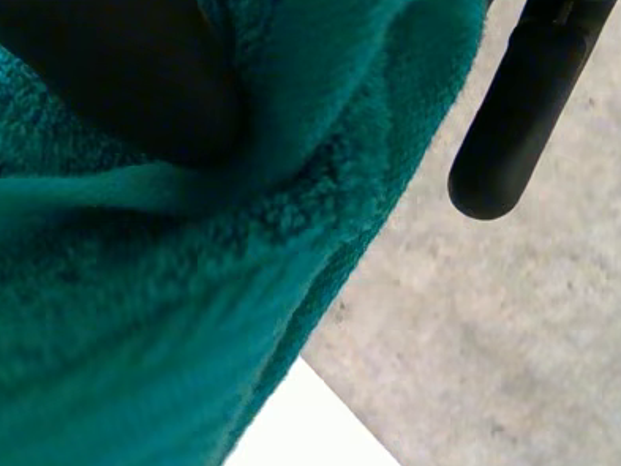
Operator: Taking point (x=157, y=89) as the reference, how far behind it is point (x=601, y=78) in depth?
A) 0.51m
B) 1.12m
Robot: A
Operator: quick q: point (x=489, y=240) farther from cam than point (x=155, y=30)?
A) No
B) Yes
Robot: B
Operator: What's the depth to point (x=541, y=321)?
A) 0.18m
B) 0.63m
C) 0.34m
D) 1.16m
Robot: B
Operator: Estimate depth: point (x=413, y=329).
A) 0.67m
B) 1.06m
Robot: A
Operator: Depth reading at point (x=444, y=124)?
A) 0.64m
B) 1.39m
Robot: A
